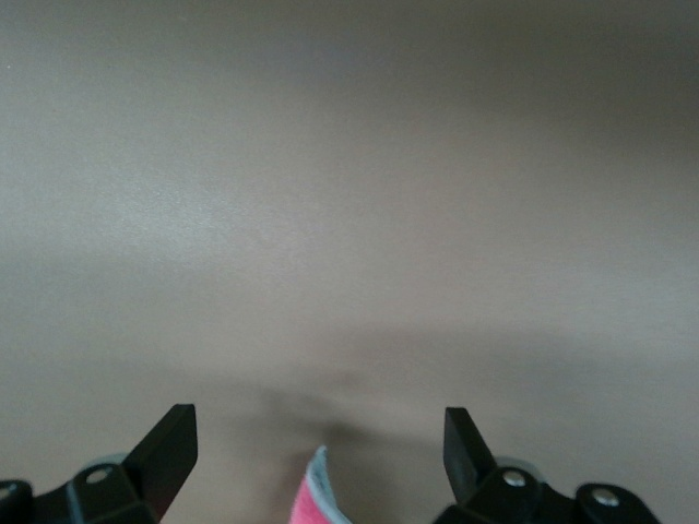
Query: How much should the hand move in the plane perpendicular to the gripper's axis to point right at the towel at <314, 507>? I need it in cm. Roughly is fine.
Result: Move the gripper 1cm to the left and 5cm down.
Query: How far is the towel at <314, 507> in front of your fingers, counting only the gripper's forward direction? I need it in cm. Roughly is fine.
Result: 2cm.
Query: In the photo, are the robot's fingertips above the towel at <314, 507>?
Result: Yes.
